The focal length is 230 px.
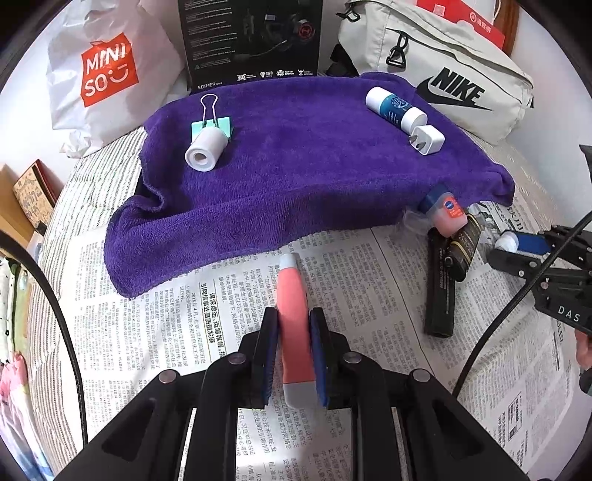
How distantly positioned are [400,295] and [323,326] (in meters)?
0.065

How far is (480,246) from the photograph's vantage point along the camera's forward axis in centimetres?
15.2

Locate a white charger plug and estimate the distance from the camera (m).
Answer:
(427,139), 0.182 m

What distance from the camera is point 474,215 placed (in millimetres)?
169

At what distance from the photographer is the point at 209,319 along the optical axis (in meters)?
0.126

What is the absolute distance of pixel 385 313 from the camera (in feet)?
0.419

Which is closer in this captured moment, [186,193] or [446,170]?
[186,193]

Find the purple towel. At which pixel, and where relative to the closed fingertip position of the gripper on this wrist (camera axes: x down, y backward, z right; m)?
[296, 167], offset (-0.109, -0.048, 0.003)

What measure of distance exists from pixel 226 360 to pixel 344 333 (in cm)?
7.2

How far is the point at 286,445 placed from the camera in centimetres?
8.8

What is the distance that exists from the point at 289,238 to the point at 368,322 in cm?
7.0

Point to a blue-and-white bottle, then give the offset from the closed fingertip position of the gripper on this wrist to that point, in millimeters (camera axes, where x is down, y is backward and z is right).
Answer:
(393, 109), offset (-204, -72, 116)

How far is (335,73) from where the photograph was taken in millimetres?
313

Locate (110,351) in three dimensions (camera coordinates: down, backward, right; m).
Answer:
(0.065, -0.108, -0.125)

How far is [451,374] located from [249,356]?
0.405 feet

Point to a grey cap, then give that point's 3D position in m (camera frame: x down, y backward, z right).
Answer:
(288,261), at (0.003, -0.136, -0.003)

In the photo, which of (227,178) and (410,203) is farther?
(227,178)

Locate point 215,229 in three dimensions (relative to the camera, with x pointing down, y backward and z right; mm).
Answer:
(-15, -122, -44)

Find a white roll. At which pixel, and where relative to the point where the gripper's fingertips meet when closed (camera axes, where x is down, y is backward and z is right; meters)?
(205, 152), offset (-0.119, -0.030, -0.070)

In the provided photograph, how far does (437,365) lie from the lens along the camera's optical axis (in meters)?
0.108

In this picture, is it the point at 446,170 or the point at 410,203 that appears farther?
the point at 446,170

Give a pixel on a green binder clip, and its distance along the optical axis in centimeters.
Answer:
(211, 122), 18.7 centimeters

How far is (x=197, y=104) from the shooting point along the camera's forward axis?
0.206 meters
